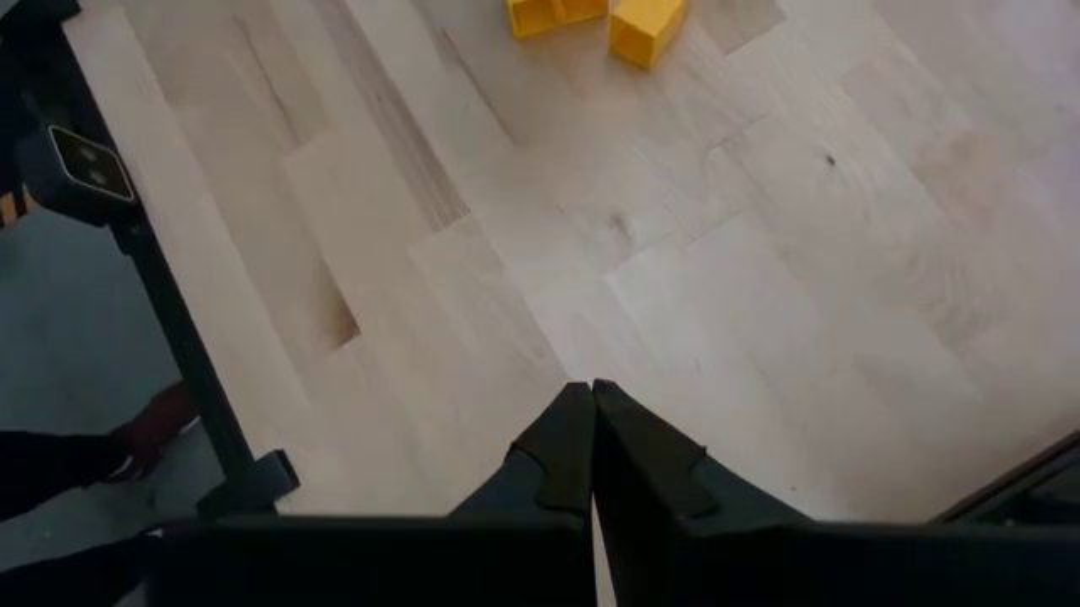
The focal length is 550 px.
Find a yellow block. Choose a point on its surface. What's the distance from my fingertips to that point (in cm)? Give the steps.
Where the fingertips would meet: at (595, 400), depth ≈ 10.9 cm
Yellow block: at (635, 31), depth ≈ 32.0 cm
Forward = object depth - fingertip depth = 32.0 - 10.9 = 21.1 cm
Right of the fingertips ≈ 4.4 cm
Down from the fingertips ≈ -18.1 cm
Straight-line distance = sqrt(forward^2 + right^2 + down^2) = sqrt(21.1^2 + 4.4^2 + (-18.1)^2) = 28.1 cm
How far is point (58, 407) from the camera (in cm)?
123.3
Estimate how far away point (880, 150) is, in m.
0.320
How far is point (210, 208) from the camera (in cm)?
35.5
